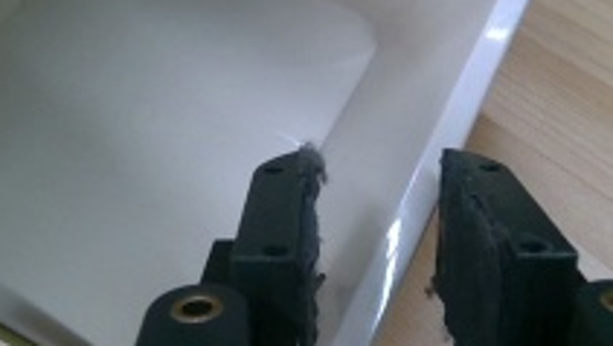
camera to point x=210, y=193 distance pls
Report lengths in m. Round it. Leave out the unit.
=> 0.18
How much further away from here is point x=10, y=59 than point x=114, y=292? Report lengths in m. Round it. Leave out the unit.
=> 0.04
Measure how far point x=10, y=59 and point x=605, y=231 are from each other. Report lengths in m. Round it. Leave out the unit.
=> 0.19
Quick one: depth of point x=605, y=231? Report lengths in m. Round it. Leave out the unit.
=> 0.16
